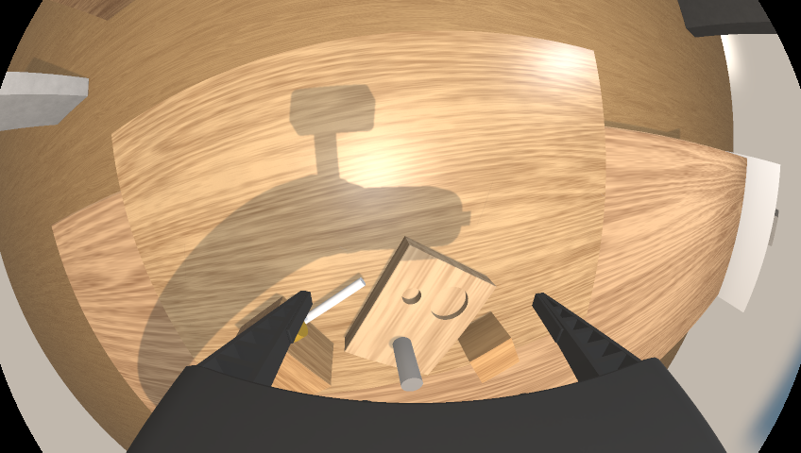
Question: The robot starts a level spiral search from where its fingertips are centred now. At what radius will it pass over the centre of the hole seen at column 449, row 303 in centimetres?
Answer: 6.7

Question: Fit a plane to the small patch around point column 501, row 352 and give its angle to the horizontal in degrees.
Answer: 0

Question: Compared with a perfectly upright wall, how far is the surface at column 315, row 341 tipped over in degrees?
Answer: 0

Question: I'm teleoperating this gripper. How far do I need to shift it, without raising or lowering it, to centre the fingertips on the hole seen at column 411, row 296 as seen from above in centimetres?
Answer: 4.4

